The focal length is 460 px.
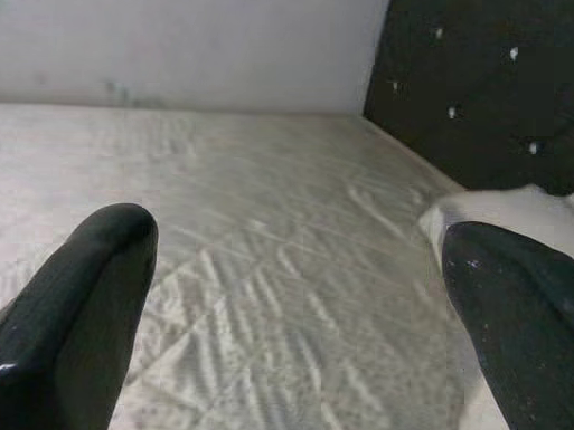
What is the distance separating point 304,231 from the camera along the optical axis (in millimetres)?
870

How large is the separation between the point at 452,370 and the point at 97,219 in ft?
2.100

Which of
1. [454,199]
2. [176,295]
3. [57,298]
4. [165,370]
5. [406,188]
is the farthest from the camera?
[406,188]

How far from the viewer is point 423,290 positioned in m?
0.778

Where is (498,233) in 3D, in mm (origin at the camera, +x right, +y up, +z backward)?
(41, -4, -89)

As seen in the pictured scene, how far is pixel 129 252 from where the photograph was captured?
0.083m

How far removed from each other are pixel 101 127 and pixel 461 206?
858 mm

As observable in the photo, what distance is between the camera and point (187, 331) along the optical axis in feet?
1.970

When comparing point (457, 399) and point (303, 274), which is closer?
point (457, 399)

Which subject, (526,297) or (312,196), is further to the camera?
(312,196)

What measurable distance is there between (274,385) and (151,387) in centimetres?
14.4

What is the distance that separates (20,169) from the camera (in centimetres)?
88.1

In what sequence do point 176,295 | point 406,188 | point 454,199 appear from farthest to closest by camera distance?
point 406,188 → point 454,199 → point 176,295

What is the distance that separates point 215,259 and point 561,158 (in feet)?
2.386

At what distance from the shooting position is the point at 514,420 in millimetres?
79

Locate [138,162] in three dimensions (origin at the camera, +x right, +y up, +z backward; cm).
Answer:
(-33.0, 11.7, -99.1)

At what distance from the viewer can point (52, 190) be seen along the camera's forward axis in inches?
32.82

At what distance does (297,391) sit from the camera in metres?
0.551

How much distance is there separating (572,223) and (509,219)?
8.8 centimetres

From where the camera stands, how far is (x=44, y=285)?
68 mm

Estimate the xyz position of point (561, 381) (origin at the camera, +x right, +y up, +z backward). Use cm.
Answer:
(4.0, -2.4, -6.8)

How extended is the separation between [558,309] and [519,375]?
15mm

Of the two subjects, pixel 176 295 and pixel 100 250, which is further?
pixel 176 295
